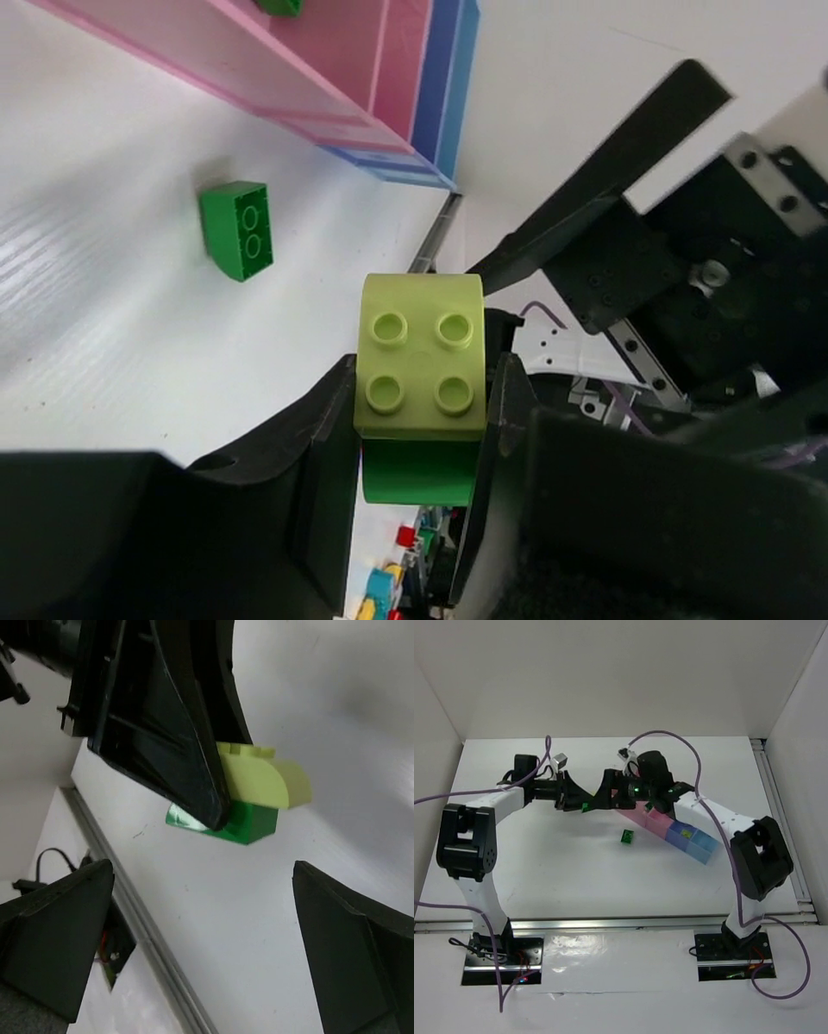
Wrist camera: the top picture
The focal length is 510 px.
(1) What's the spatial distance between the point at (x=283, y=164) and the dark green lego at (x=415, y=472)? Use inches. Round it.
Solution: The point at (x=283, y=164) and the dark green lego at (x=415, y=472) are 10 in apart.
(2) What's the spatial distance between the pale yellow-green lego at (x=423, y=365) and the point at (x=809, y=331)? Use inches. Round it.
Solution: The pale yellow-green lego at (x=423, y=365) and the point at (x=809, y=331) are 6 in apart.
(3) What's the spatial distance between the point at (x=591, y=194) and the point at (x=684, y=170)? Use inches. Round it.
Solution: The point at (x=591, y=194) and the point at (x=684, y=170) are 25 in apart.
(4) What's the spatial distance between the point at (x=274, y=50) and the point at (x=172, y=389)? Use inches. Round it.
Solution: The point at (x=274, y=50) and the point at (x=172, y=389) are 7 in apart.
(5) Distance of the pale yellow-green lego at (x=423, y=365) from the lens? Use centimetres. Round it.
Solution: The camera sees the pale yellow-green lego at (x=423, y=365) at a depth of 12 cm.
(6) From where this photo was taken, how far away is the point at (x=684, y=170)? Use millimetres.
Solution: The point at (x=684, y=170) appears at a camera distance of 719 mm.
